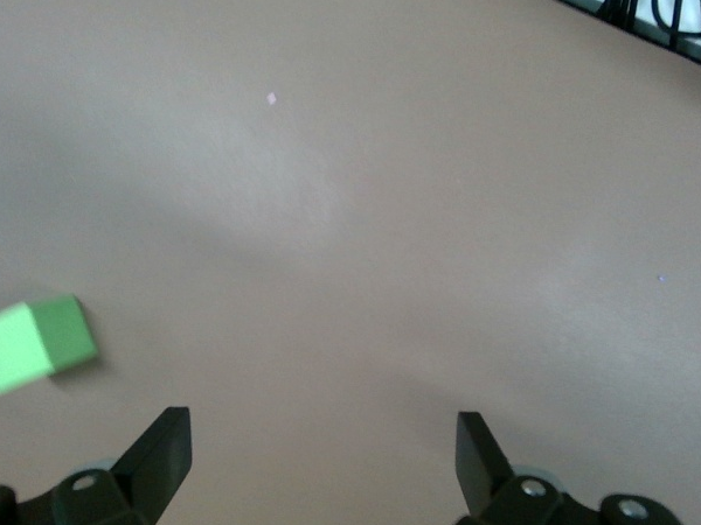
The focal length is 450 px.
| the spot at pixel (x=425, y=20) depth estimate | 39.7cm. |
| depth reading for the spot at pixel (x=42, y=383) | 44.4cm. |
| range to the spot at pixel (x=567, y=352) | 39.6cm. |
